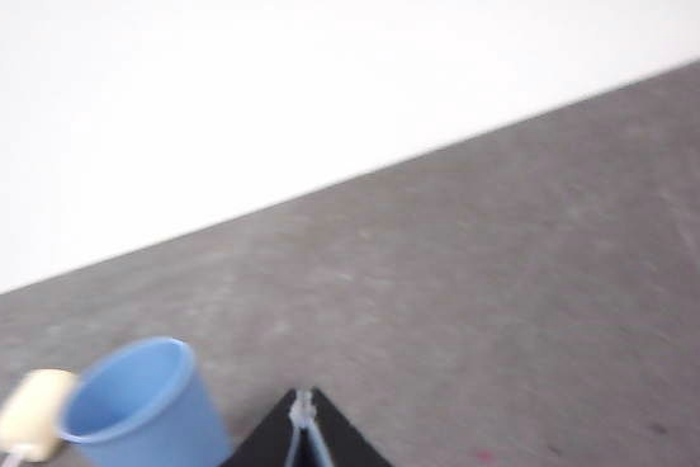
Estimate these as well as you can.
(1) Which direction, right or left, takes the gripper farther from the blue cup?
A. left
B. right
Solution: B.
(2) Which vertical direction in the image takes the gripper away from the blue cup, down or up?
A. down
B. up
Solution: B.
